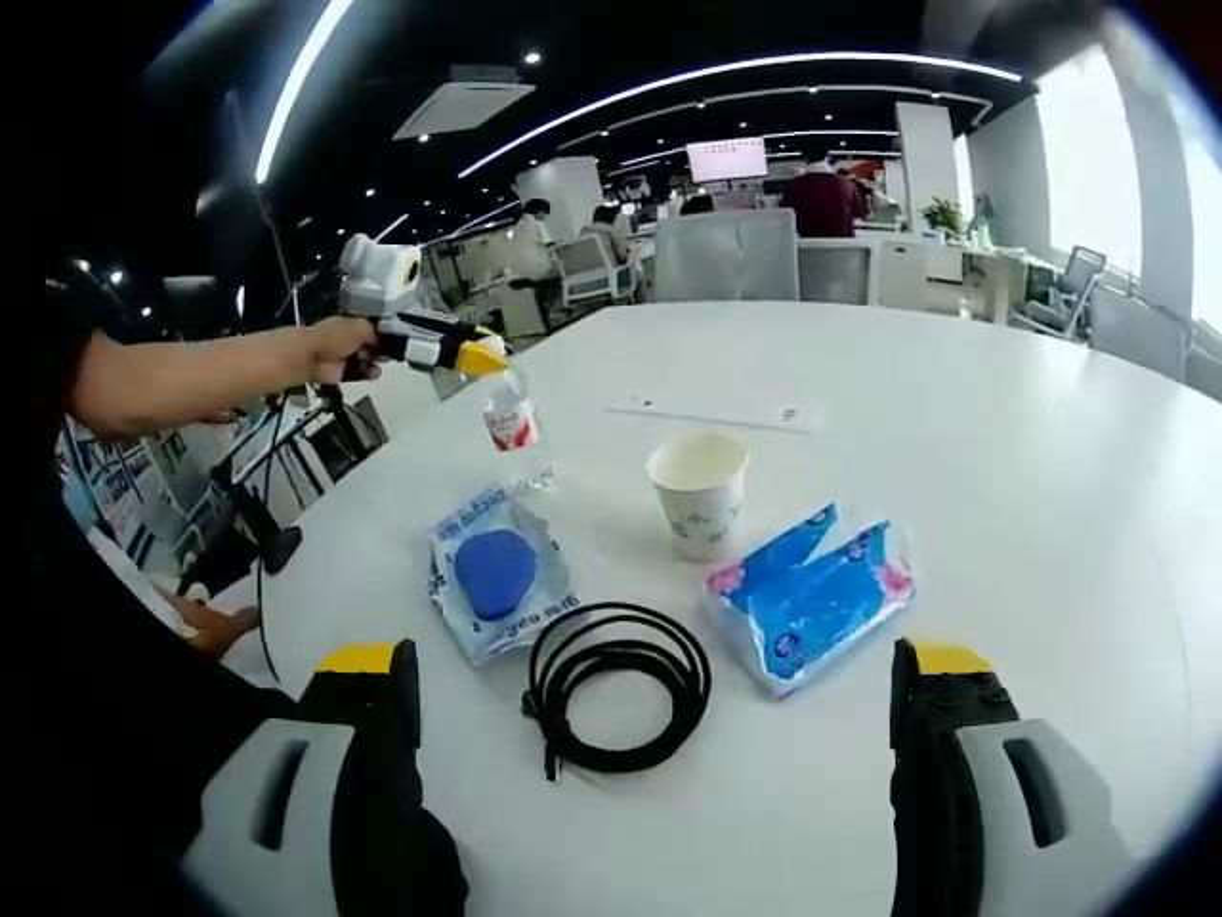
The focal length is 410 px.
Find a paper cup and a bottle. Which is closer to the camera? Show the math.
Paper cup: pixel (697, 472), depth ≈ 31.2 cm
Bottle: pixel (510, 419), depth ≈ 38.8 cm
Comparison: 31.2 < 38.8
Answer: paper cup
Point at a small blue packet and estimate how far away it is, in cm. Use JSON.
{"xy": [791, 606], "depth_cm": 23.8}
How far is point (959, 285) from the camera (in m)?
3.342
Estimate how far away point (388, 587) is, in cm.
37.1
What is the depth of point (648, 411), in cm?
56.8
